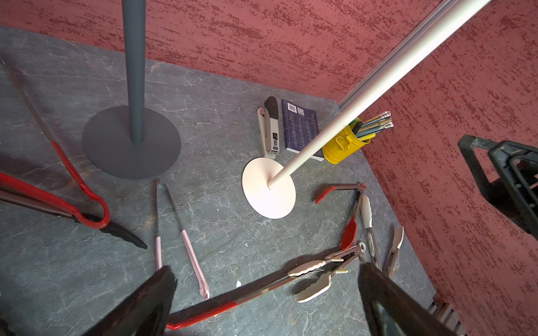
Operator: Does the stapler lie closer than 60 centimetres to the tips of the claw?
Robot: Yes
